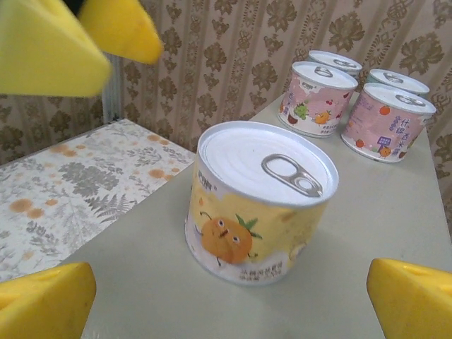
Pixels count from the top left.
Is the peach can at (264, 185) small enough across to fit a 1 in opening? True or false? false
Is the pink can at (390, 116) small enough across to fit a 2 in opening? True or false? false
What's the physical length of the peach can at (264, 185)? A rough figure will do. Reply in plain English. That's around 4 in.
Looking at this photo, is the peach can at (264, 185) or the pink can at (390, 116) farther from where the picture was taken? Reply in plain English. Probably the pink can.
